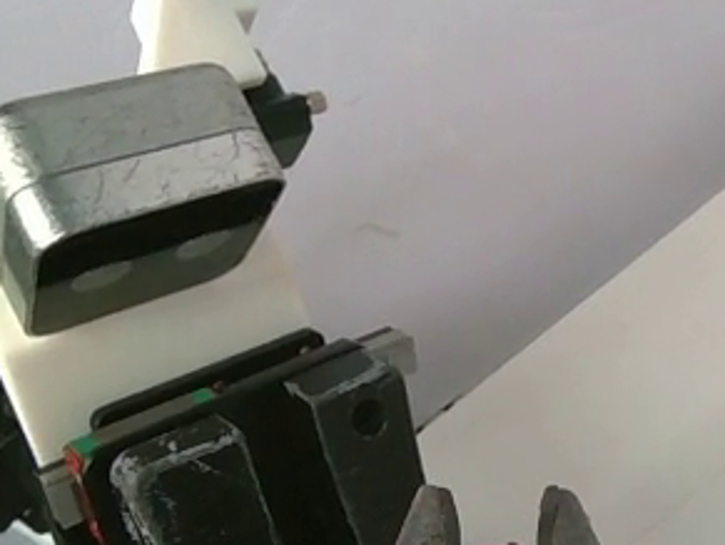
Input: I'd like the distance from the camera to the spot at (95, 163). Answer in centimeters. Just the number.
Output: 15.4
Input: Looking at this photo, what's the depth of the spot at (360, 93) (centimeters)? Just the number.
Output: 70.6
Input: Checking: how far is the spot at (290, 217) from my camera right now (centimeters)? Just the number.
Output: 72.6
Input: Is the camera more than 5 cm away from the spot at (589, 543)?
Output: Yes
